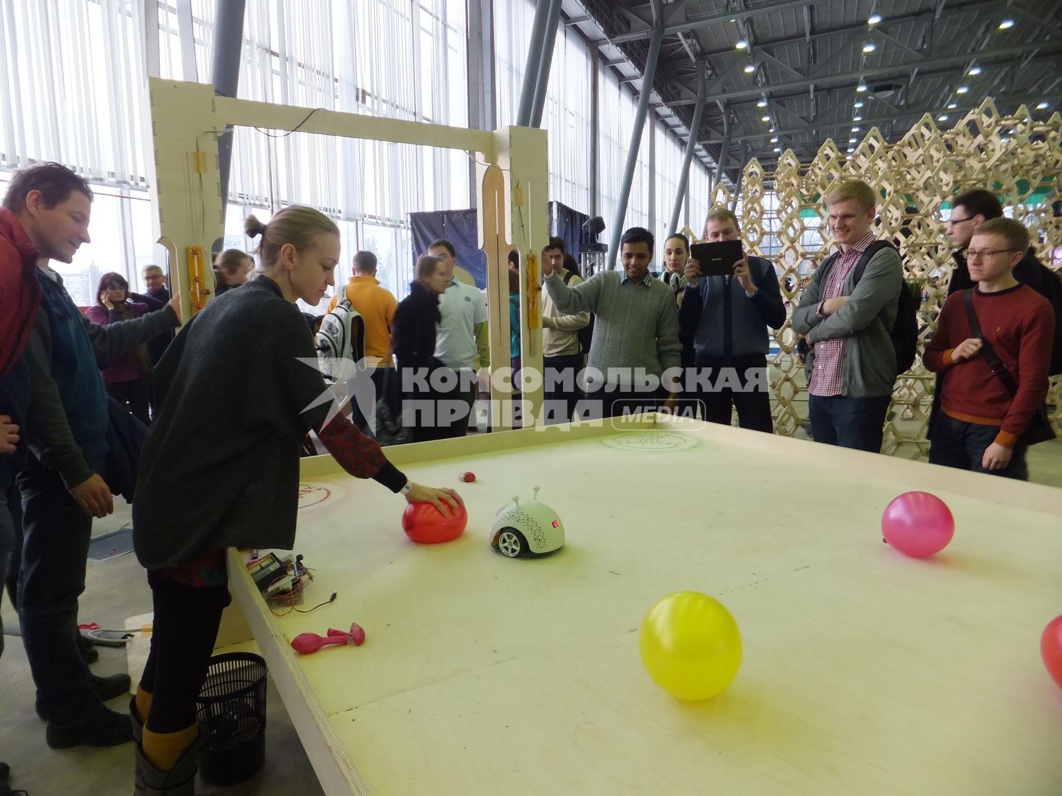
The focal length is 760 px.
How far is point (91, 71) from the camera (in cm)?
407.0
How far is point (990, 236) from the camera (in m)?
2.371
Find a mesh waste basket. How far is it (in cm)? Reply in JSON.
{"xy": [231, 719], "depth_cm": 184.1}
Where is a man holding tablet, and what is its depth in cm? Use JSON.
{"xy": [730, 324], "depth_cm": 328.4}
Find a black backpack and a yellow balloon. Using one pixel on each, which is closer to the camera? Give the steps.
Black backpack: pixel (903, 310), depth ≈ 277.9 cm
Yellow balloon: pixel (690, 645), depth ≈ 114.4 cm
Comparison: 114.4 < 277.9
Answer: yellow balloon
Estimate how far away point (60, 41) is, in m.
3.886
